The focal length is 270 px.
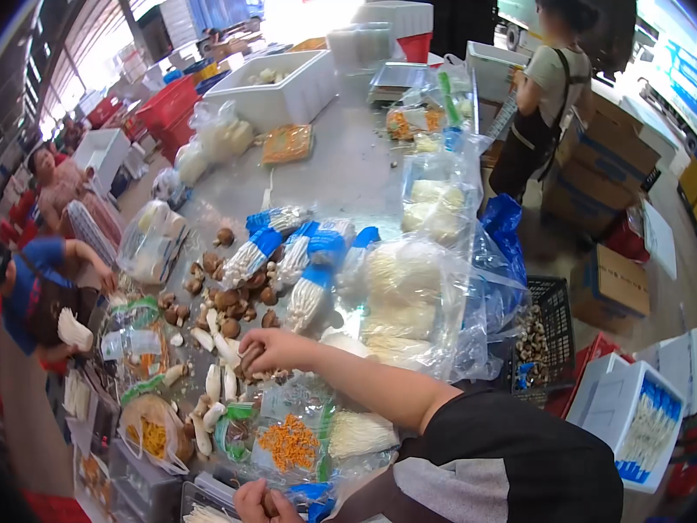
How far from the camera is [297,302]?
56.1cm

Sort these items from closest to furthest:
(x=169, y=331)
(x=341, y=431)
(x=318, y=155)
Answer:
(x=341, y=431)
(x=169, y=331)
(x=318, y=155)

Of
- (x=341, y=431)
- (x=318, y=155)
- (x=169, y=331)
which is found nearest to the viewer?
(x=341, y=431)

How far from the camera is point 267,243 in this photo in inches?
25.21

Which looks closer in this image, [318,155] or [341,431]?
[341,431]

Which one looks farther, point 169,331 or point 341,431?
point 169,331

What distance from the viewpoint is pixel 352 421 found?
1.473 ft

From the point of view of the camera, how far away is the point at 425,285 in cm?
46.9

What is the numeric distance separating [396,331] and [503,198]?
0.612 metres

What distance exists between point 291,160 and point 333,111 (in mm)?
418

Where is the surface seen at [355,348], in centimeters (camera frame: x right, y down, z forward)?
(1.3, 16.6, 49.3)

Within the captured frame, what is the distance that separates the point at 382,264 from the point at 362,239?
165 millimetres

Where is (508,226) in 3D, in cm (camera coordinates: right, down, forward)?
(50.4, -11.0, 73.2)

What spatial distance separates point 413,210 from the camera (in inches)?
24.92

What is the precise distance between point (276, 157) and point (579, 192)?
5.385ft

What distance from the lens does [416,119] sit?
2.698 feet

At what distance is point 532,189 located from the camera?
1.508m

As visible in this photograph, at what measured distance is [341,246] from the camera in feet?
1.976

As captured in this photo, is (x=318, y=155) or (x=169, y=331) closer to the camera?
(x=169, y=331)

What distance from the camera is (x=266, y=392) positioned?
0.514m

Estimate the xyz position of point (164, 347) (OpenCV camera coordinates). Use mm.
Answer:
(-533, 246, 608)

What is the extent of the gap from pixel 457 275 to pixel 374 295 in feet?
0.532

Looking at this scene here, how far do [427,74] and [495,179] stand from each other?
0.631m
